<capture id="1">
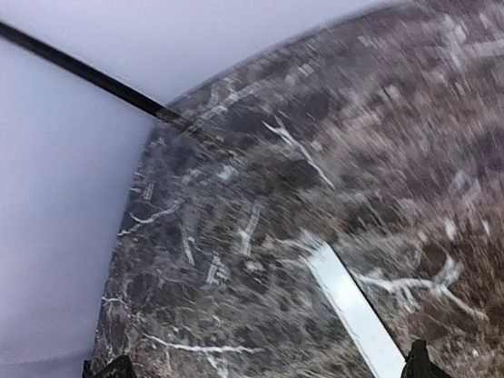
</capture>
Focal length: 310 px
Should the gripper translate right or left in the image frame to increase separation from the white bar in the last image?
left
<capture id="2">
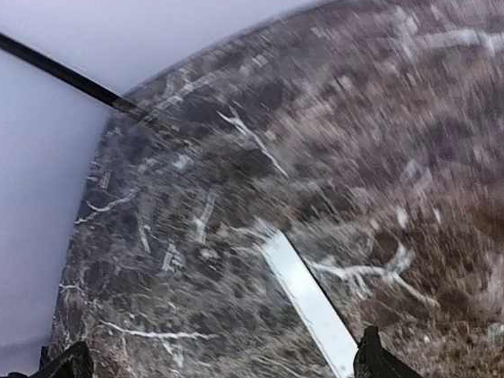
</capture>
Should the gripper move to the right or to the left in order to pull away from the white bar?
left
